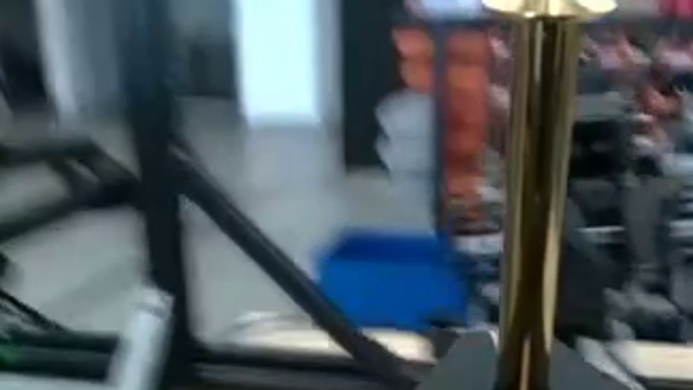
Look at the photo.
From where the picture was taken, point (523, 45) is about 0.078 m away.
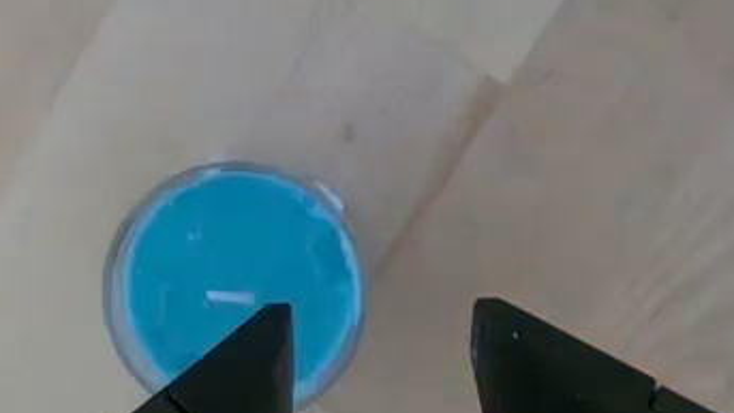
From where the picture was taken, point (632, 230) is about 0.176 m away.
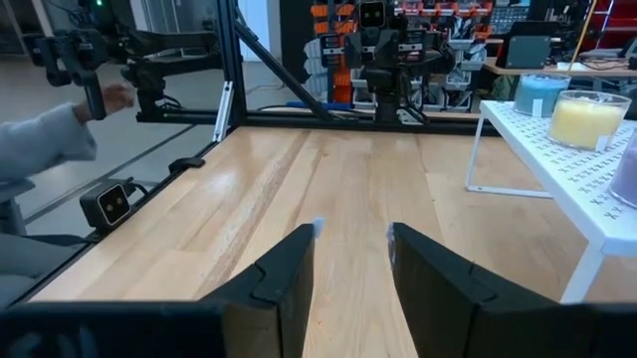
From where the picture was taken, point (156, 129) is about 3.560 m away.
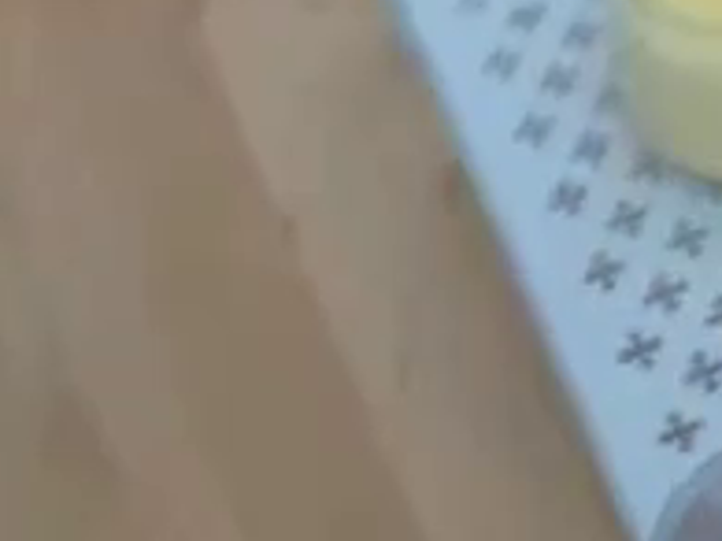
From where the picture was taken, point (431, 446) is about 0.342 m away.
